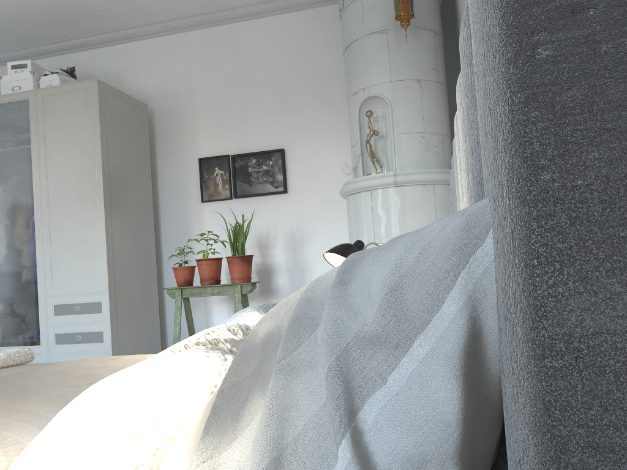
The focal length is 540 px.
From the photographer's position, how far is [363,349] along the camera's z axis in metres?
0.40

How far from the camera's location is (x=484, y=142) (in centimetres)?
36

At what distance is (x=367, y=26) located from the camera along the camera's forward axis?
319 centimetres

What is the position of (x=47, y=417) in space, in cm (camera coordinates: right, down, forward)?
(-51, 33, 104)

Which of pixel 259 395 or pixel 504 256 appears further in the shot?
pixel 259 395

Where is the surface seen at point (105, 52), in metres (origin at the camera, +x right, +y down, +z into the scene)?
(-1.69, -1.56, 4.40)

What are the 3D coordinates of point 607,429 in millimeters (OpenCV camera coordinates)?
(142, 89, 262)

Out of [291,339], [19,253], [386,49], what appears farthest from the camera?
[19,253]

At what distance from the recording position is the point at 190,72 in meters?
4.22

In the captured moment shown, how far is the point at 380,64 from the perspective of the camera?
124 inches

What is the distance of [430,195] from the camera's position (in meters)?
3.04

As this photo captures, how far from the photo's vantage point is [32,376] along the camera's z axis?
4.31 feet

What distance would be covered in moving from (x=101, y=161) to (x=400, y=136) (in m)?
1.93

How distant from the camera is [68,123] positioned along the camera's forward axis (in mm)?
3606

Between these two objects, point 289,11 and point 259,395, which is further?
point 289,11

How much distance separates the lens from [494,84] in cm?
30

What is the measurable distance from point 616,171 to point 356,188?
2903mm

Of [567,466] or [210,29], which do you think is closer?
[567,466]

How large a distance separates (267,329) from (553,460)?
0.29m

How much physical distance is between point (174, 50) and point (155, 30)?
20cm

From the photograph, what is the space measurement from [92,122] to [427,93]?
2.15 m

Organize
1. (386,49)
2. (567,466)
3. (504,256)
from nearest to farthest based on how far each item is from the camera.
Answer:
(567,466)
(504,256)
(386,49)

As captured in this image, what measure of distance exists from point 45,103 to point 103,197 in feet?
2.60
